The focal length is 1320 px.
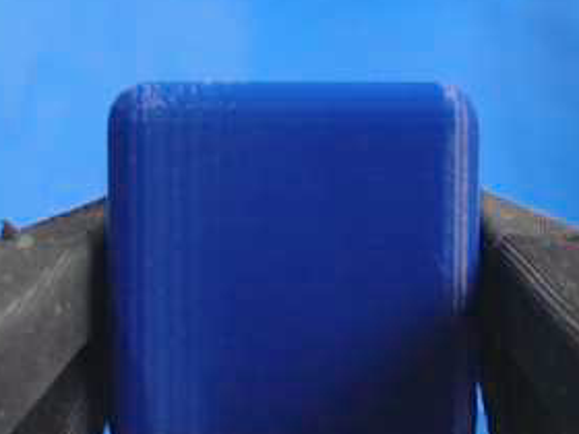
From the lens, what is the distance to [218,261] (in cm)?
13.8

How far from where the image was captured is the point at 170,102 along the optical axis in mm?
137

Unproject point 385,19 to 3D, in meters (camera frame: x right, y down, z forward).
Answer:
(0.043, -0.088, 0.584)

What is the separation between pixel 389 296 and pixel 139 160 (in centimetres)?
3.0

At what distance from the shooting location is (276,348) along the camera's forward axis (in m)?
0.138

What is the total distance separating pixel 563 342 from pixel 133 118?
50mm

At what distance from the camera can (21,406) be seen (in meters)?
0.116

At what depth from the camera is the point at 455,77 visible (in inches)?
22.24

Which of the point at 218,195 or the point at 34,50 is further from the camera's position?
the point at 34,50

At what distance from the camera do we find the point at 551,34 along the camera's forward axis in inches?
22.93

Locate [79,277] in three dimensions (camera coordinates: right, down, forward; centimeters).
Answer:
(-2.1, 0.6, 13.3)

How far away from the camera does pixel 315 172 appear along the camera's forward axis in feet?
0.450

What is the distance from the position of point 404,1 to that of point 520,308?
475mm

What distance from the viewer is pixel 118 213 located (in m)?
0.138

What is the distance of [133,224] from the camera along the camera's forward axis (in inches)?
5.42

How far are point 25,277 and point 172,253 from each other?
18 mm

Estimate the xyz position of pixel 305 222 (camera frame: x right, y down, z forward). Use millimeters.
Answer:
(2, 1, 138)

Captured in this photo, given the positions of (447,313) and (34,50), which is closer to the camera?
(447,313)
